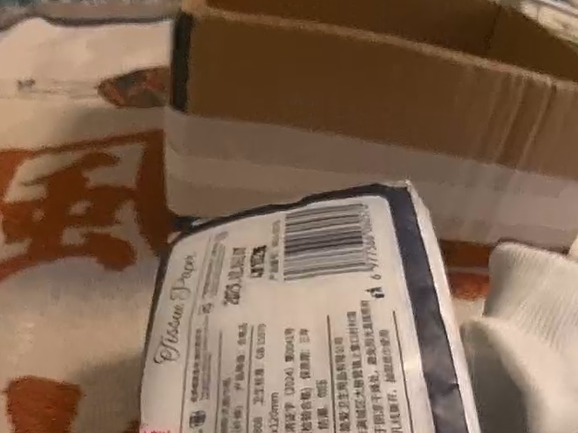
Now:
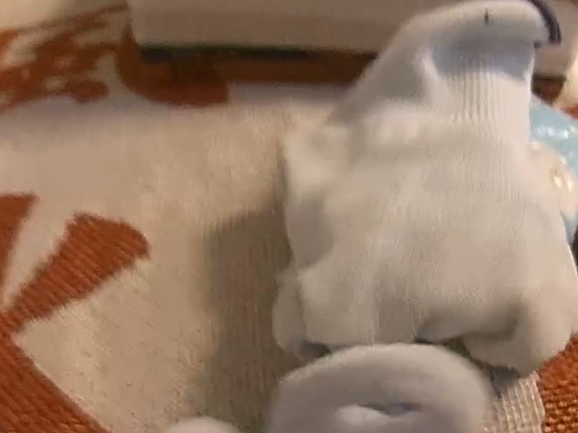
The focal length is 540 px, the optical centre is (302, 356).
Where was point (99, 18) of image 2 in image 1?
[109, 149]
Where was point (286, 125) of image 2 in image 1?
hidden
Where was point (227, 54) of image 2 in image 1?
hidden
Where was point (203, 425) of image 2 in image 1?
out of view
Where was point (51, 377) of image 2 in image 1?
out of view
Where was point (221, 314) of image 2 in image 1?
out of view
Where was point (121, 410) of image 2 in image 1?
out of view
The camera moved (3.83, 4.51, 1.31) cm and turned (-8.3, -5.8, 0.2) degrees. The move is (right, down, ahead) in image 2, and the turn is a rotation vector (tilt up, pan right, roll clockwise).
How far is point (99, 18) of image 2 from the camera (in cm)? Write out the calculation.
In image 1: (109, 149)
Lens distortion: too large to triangulate
Depth by eye ≈ 27.0 cm
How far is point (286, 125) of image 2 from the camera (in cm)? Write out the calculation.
In image 1: hidden, so can't triangulate
Depth by eye ≈ 20.2 cm
